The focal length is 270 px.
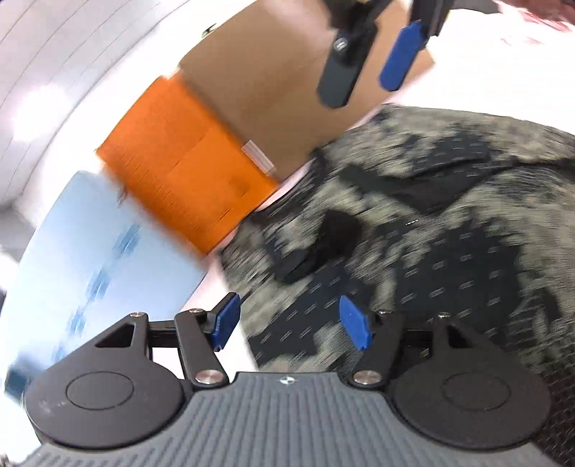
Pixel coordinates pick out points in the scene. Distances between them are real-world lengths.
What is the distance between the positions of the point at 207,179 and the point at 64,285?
0.272 metres

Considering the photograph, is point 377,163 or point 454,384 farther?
point 377,163

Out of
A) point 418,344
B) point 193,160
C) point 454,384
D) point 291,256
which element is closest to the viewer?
point 454,384

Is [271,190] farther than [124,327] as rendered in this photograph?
Yes

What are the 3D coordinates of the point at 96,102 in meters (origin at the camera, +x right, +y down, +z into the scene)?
(-2.647, -1.875, 2.639)

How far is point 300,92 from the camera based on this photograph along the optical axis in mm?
365

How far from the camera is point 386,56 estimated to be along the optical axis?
0.346m

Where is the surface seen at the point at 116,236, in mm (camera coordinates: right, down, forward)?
(-225, -3, 300)

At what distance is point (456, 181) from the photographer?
189 millimetres

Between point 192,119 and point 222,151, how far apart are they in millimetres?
69

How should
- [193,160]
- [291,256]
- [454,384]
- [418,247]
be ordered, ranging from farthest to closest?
[193,160] > [291,256] > [418,247] > [454,384]

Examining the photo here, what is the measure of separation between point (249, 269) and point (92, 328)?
0.854 ft

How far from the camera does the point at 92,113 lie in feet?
8.735

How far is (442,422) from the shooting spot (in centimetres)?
4.1

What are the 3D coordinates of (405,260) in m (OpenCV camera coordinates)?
(0.085, 0.016, 0.180)

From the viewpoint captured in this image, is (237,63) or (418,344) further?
(237,63)

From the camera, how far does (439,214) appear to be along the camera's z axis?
18.4cm

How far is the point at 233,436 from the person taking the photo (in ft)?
0.140

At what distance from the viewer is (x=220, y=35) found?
0.300 metres

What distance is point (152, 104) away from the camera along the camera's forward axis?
323 mm

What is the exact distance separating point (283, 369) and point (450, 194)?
19.1 cm

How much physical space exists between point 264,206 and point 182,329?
0.350 meters

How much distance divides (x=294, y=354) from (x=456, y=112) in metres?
0.307
